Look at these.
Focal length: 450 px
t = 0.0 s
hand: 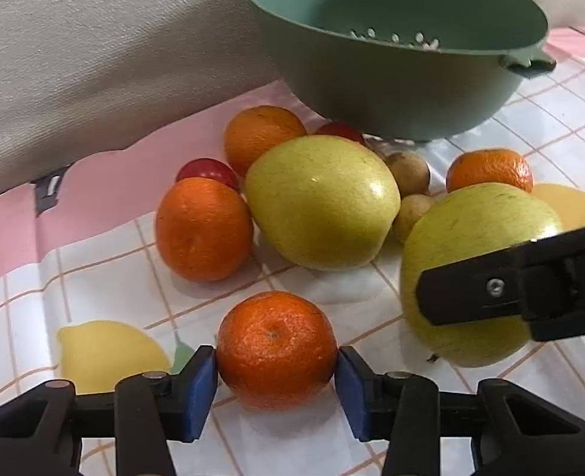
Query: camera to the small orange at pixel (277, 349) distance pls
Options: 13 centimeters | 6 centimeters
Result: 13 centimeters
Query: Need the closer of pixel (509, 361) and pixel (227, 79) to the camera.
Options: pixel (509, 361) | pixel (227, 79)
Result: pixel (509, 361)
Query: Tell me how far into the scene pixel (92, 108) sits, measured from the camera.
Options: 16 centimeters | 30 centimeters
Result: 30 centimeters
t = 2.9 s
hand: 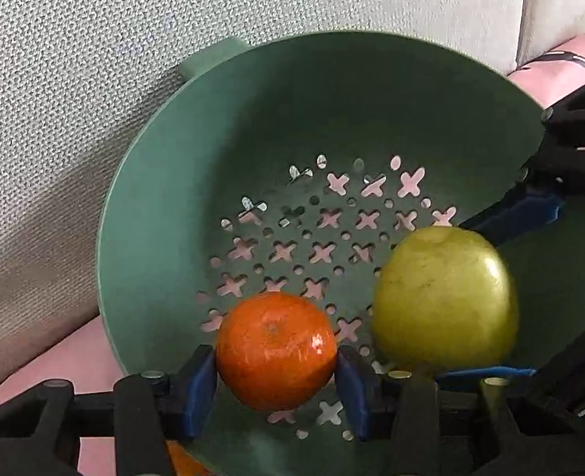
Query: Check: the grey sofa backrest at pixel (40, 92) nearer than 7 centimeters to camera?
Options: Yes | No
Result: No
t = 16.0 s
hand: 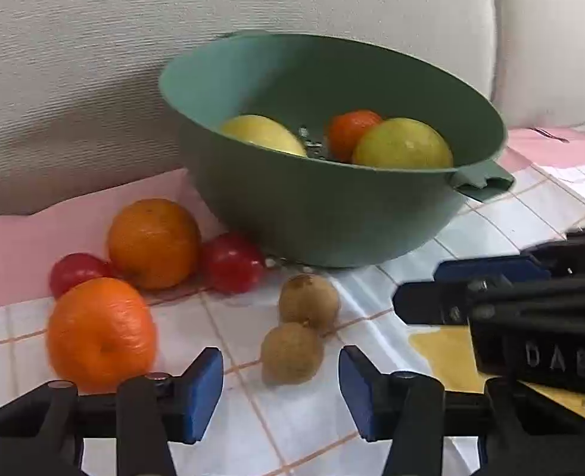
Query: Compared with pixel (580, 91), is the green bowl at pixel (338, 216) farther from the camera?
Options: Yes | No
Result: No
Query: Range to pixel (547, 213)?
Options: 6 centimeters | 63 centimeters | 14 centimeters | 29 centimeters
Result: 29 centimeters
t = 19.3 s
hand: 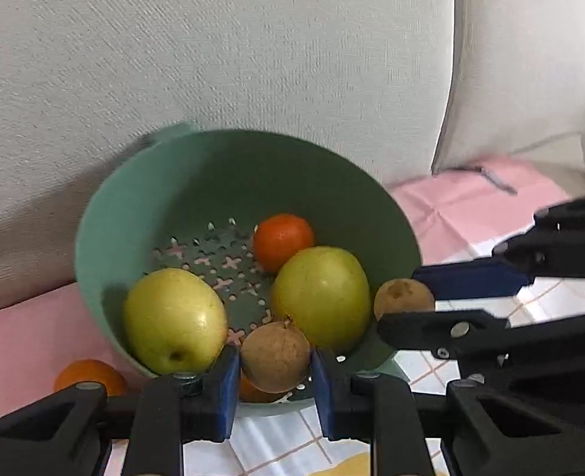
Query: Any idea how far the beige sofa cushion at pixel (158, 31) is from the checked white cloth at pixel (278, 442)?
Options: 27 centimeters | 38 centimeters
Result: 27 centimeters
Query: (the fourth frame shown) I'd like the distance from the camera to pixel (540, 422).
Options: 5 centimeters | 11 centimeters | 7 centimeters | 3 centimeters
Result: 7 centimeters
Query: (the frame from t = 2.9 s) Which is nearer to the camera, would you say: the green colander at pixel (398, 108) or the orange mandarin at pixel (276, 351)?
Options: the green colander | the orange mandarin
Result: the orange mandarin
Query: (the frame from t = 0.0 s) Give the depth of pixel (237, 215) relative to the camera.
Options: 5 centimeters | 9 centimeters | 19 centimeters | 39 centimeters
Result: 19 centimeters
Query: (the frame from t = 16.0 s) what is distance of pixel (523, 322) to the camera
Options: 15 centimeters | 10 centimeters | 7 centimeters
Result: 10 centimeters
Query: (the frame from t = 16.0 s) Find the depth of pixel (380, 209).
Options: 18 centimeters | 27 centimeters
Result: 18 centimeters
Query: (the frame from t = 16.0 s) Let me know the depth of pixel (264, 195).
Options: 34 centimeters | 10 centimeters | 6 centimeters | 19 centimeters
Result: 19 centimeters
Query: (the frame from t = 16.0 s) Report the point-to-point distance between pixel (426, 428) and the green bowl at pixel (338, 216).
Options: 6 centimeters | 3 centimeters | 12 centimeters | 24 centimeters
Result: 12 centimeters
